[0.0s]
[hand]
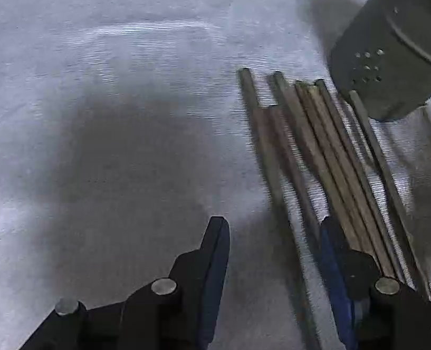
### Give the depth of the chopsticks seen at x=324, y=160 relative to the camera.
20.1 centimetres

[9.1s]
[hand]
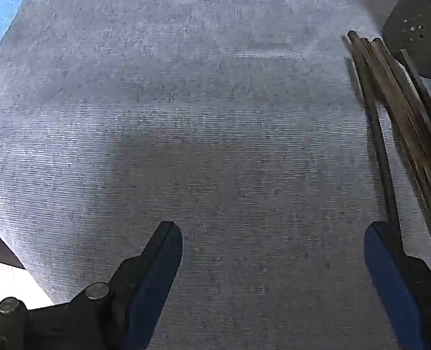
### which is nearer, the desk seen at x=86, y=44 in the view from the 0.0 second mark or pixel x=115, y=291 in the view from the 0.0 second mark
pixel x=115, y=291 in the view from the 0.0 second mark

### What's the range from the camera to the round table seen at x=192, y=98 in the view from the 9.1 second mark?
22.6 centimetres

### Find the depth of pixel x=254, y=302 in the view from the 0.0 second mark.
17.5 centimetres

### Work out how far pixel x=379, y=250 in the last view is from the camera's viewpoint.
9.7 centimetres

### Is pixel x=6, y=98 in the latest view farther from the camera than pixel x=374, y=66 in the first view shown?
yes

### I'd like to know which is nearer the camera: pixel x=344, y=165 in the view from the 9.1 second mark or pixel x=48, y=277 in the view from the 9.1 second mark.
pixel x=48, y=277 in the view from the 9.1 second mark

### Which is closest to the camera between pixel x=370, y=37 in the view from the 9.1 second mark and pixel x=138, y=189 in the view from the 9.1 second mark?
pixel x=138, y=189 in the view from the 9.1 second mark

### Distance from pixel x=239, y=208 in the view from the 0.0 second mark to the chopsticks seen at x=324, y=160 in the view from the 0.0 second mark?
6.3 centimetres

